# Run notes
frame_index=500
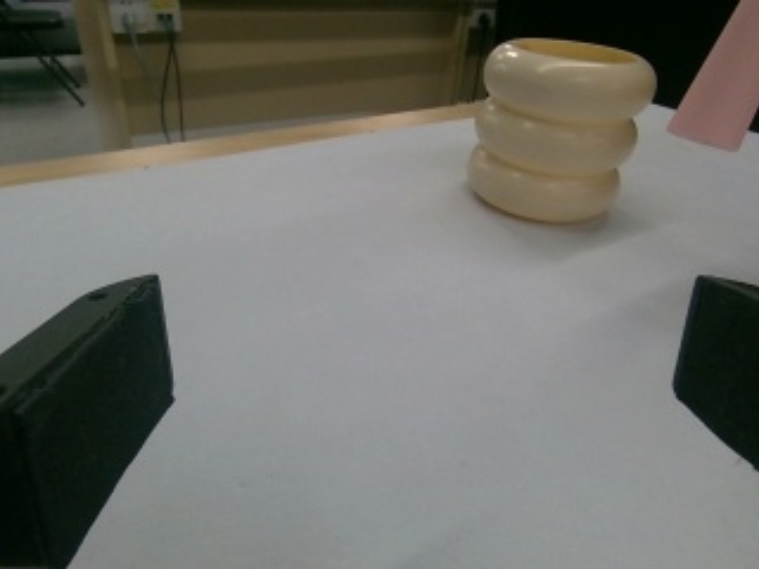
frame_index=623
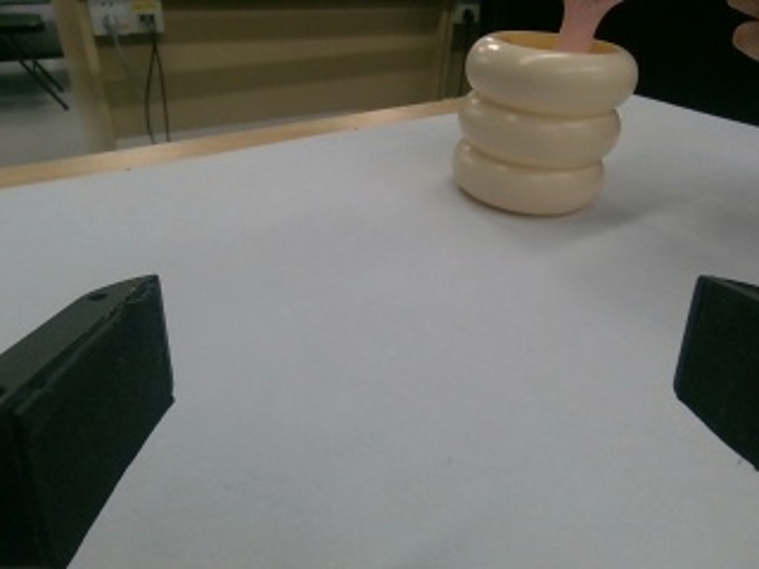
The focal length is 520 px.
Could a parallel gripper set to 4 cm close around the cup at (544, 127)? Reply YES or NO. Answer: NO
